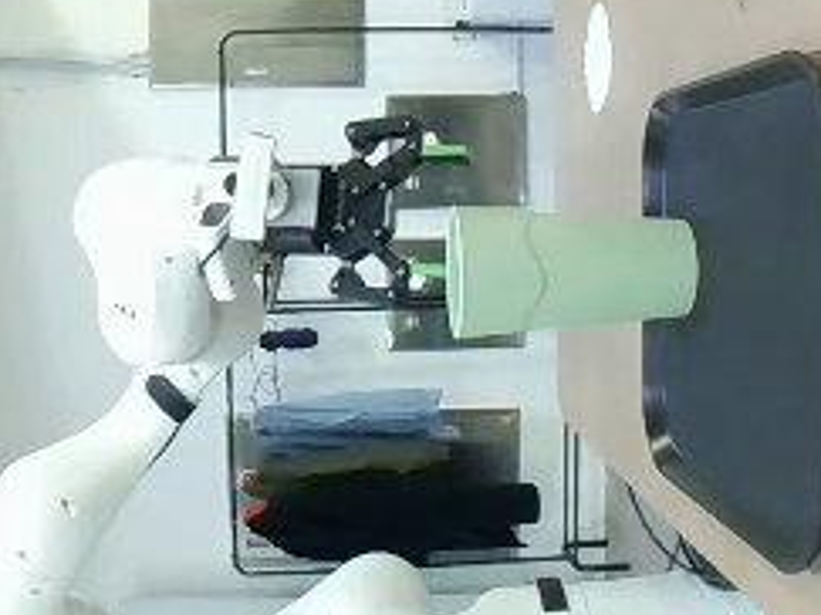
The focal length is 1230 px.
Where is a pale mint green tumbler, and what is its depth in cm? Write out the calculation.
Pixel: (528, 272)
Endpoints: (572, 217), (572, 326)
Size in pixels = 326 − 217 = 109 px
True size ≈ 6.9 cm
Distance from the camera = focal length × true size / size in pixels = 1230 × 6.9 / 109 = 77.9 cm
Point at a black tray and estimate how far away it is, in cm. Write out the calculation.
Pixel: (744, 146)
Endpoints: (746, 69), (746, 538)
Size in pixels = 538 − 69 = 469 px
True size ≈ 26.3 cm
Distance from the camera = focal length × true size / size in pixels = 1230 × 26.3 / 469 = 69.0 cm
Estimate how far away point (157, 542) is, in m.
4.420
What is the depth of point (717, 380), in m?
0.745
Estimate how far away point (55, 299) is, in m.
4.338
